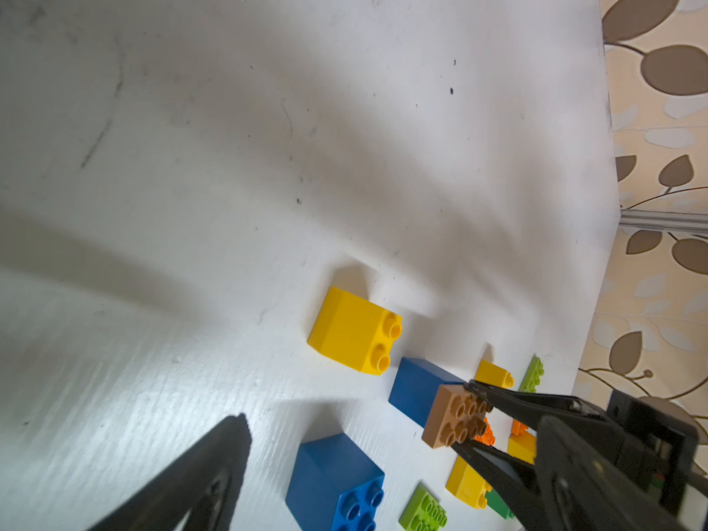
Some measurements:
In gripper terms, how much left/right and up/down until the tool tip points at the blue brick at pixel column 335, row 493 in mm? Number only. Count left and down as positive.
[27, 65]
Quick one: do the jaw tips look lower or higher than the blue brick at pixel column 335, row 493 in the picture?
higher
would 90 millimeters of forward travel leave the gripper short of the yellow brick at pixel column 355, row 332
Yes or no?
no
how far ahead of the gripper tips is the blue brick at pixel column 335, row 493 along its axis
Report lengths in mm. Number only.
17
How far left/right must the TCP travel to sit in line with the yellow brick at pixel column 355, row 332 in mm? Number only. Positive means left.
18
